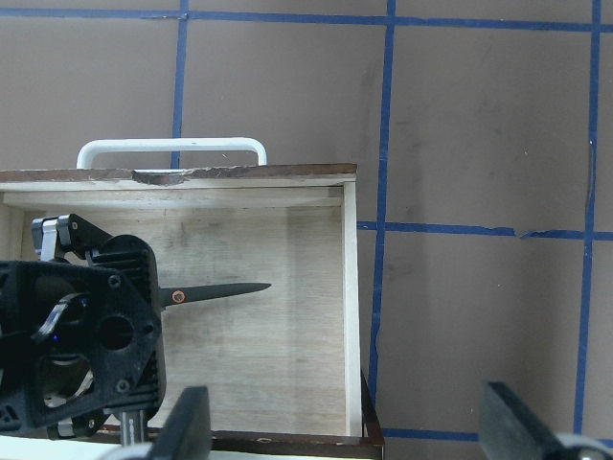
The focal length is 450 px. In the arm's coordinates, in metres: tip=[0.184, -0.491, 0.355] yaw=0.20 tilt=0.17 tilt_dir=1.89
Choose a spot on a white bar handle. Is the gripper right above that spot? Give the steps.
White bar handle: pixel (94, 148)
Where the gripper would land: (330, 312)
Offset right in the picture ≈ -0.202 m
Offset up in the picture ≈ 0.148 m
Picture right, in the arm's axes = (cos(yaw), sin(yaw)) = (cos(0.20), sin(0.20)) = (0.980, 0.199)
Picture up, in the arm's axes = (-sin(yaw), cos(yaw)) = (-0.199, 0.980)
Move = offset right × picture right + offset up × picture up = -0.202 × (0.980, 0.199) + 0.148 × (-0.199, 0.980) = (-0.227, 0.105) m
New position = tip + move = (0.184, -0.491) + (-0.227, 0.105) = (-0.043, -0.386) m
Distance to move = √((-0.227)² + 0.105²) = 0.250 m
Lined up (within 0.02 m)? 0.250 ≥ 0.02, so no
